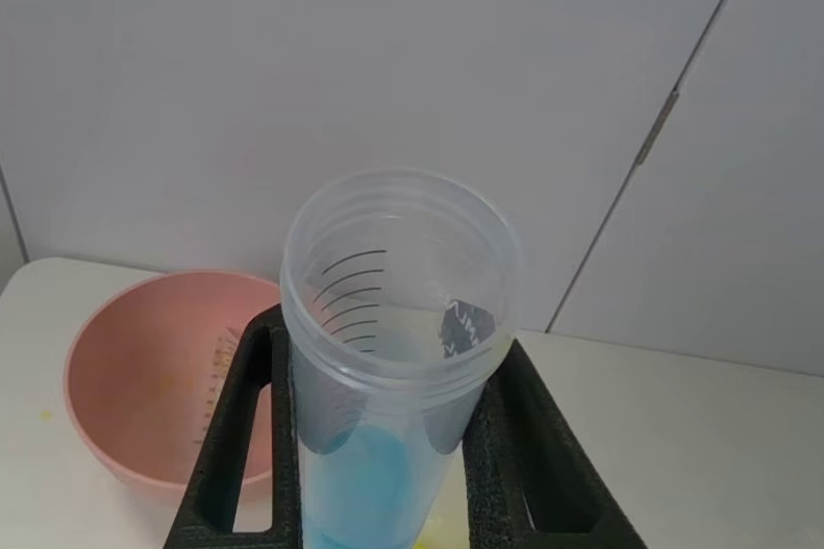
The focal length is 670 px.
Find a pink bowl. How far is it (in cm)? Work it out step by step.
Pixel: (148, 340)
Endpoints: (105, 464), (201, 271)
Span in pixels = sqrt((201 - 105)**2 + (464 - 271)**2) = 216 px
True span ~ 12.8 cm
Depth = focal length * true span / span in pixels = 670 * 12.8 / 216 = 39.7 cm
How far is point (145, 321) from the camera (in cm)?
41.4
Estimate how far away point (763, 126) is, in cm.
37.0
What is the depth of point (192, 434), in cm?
42.1
